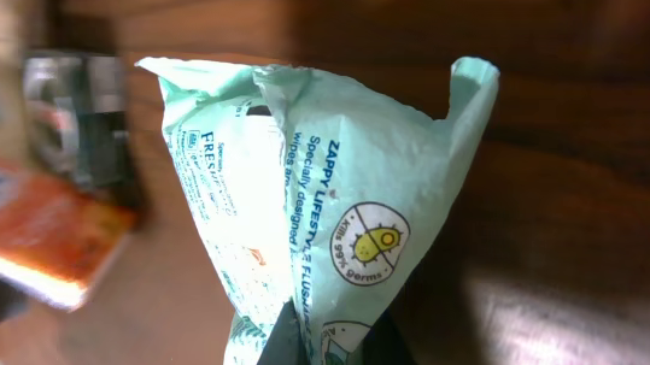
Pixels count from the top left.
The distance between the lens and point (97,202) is 19.8 centimetres.
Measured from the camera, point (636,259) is 7.6 centimetres away.
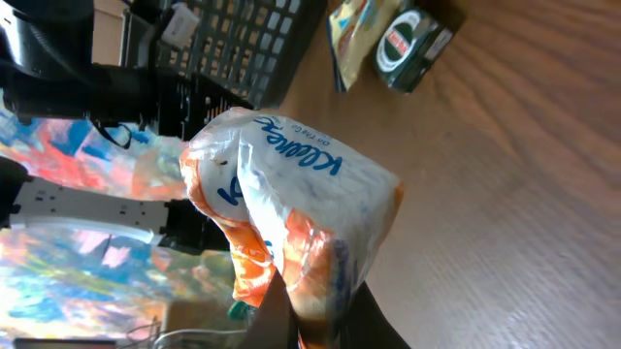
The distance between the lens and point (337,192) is 7.2 centimetres.
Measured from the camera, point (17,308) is 138.9 centimetres away.
